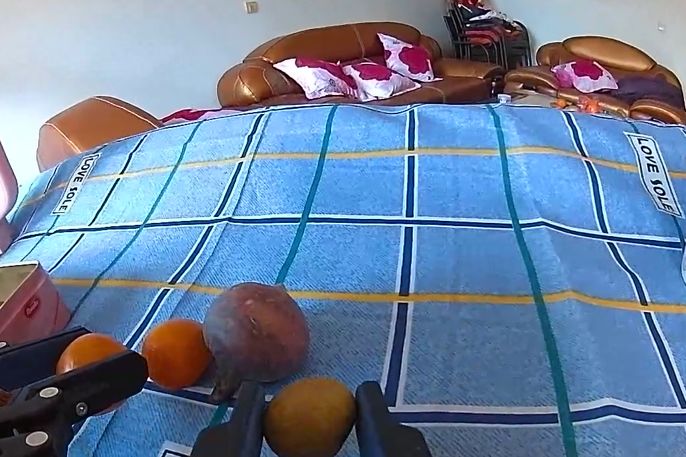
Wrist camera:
Question: If a sheet slid horizontally across the camera's lens and covered the small bright orange fruit seen at <175, 351> before the brown fruit seen at <310, 419>, which side did it come in from, left or right?
Answer: Left.

Question: Rotate this image 180 degrees: would the dusky purple-brown round fruit seen at <255, 330> then appear higher than the brown fruit seen at <310, 419>?
Answer: No.

Question: If the arm swaps the places of the small bright orange fruit seen at <175, 351> and the brown fruit seen at <310, 419>, which way does the brown fruit seen at <310, 419> travel in the image, left or right?
Answer: Left.

